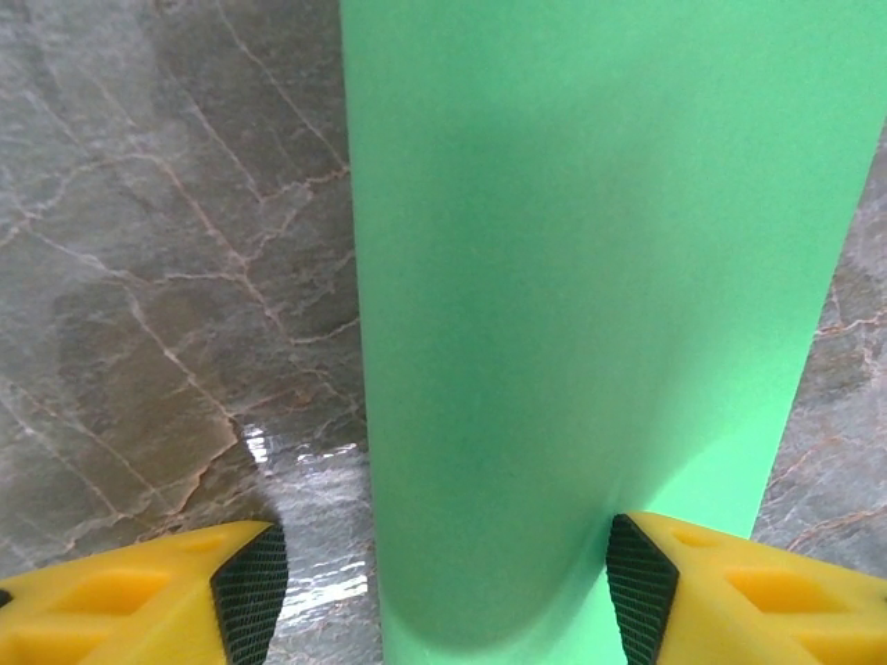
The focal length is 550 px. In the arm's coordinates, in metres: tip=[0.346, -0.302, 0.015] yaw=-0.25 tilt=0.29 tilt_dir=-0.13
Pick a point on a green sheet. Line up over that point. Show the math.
Green sheet: at (607, 190)
Spot straight below the gripper: (443, 535)
Gap right in the picture ≈ 0.025 m
Gap up in the picture ≈ 0.057 m
Picture right, in the arm's axes = (cos(yaw), sin(yaw)) = (cos(-0.25), sin(-0.25)) = (0.969, -0.247)
Picture up, in the arm's axes = (-sin(yaw), cos(yaw)) = (0.247, 0.969)
Move = gap right × picture right + gap up × picture up = 0.025 × (0.969, -0.247) + 0.057 × (0.247, 0.969) = (0.038, 0.049) m
Target = tip + move = (0.346, -0.302) + (0.038, 0.049) = (0.384, -0.253) m
Length of the move = √(0.038² + 0.049²) = 0.062 m
Lined up already (within 0.02 m)? 0.062 ≥ 0.02, so no
